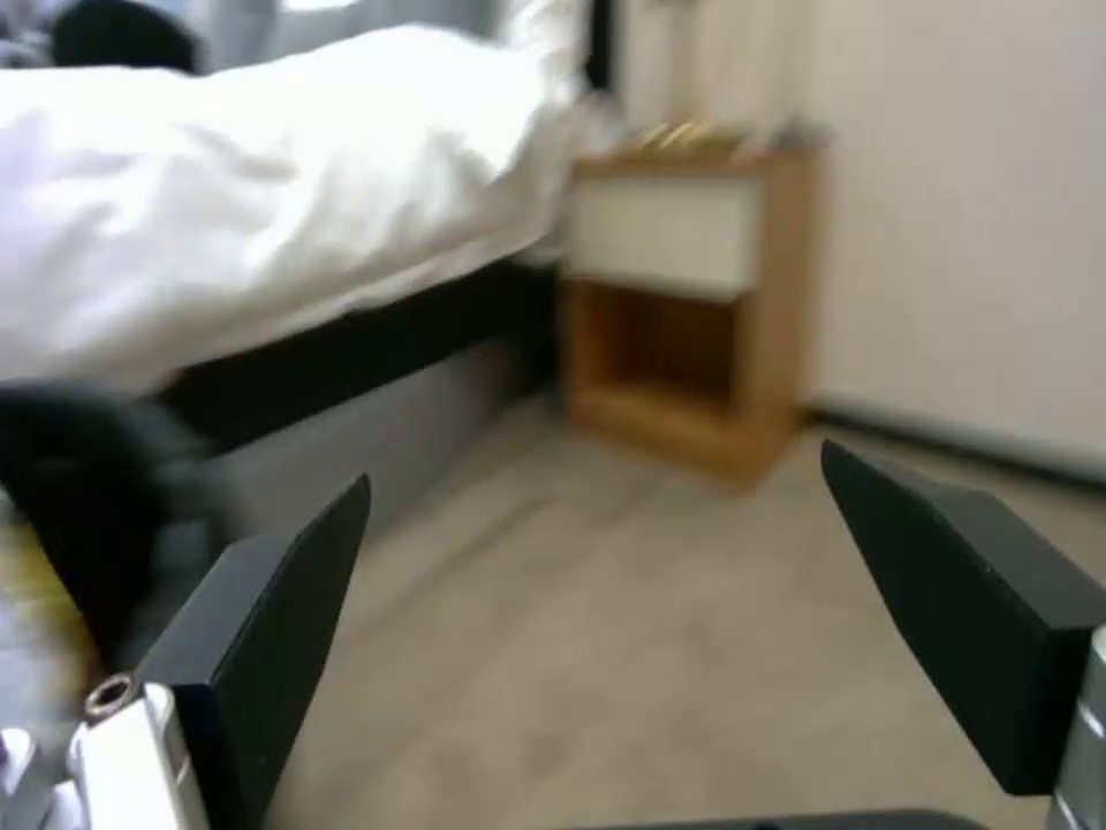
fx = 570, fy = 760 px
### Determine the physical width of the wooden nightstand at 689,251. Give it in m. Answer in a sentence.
The physical width of the wooden nightstand at 689,251 comes out to 0.469 m.

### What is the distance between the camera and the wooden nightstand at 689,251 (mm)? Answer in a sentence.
Along the camera's viewing axis, the wooden nightstand at 689,251 is 951 mm out.

